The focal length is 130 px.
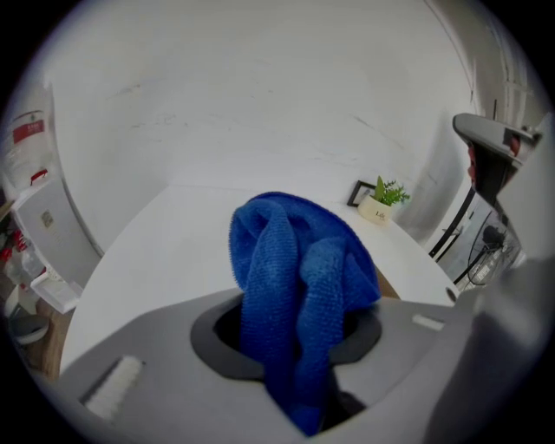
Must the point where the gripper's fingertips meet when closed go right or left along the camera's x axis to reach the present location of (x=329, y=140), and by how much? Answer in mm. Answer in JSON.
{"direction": "right", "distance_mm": 149}

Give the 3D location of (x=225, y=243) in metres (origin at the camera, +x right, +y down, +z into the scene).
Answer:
(-0.092, 0.038, 0.215)

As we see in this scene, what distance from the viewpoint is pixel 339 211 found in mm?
439

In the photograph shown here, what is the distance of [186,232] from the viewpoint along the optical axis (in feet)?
0.682

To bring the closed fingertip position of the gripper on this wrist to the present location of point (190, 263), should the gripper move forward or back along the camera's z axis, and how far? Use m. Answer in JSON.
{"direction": "forward", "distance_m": 0.056}

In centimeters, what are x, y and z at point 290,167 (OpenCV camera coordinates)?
(3.4, -16.5, 38.5)

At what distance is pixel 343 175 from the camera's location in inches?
17.21

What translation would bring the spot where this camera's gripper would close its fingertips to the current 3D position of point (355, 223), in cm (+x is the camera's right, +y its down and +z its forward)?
(24.2, -4.7, 28.5)

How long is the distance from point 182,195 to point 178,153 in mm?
126

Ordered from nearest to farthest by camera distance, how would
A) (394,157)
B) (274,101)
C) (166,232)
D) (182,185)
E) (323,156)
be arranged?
(166,232), (274,101), (182,185), (323,156), (394,157)

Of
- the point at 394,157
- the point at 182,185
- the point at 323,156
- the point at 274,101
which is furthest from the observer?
the point at 394,157

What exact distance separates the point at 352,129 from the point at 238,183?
0.411 meters

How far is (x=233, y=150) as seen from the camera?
323mm

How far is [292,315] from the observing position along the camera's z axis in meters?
0.062

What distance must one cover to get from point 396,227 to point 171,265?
2.454 ft

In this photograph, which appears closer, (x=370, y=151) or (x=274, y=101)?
(x=274, y=101)

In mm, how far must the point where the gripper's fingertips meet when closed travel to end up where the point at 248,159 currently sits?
342

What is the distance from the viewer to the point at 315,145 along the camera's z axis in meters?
0.360

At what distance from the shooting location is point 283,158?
0.365 meters

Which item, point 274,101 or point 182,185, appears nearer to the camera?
point 274,101

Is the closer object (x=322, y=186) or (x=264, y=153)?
(x=264, y=153)

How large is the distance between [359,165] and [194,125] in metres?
0.549

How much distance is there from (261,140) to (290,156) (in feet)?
0.312

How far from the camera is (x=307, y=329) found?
5.6 centimetres

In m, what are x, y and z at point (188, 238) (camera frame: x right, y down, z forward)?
(-0.157, 0.029, 0.200)

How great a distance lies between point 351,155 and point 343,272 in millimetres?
479

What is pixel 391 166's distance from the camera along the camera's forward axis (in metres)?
0.455
